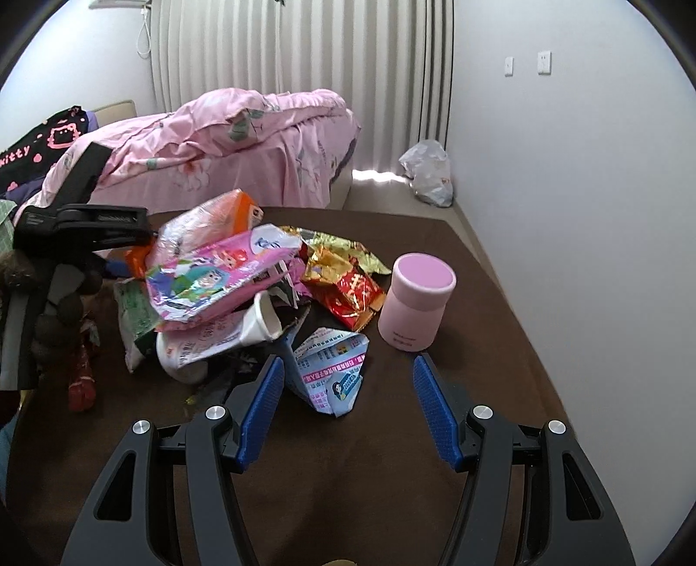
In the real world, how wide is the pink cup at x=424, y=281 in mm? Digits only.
45
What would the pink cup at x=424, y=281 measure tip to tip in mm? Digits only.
80
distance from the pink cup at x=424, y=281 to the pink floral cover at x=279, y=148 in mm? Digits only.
415
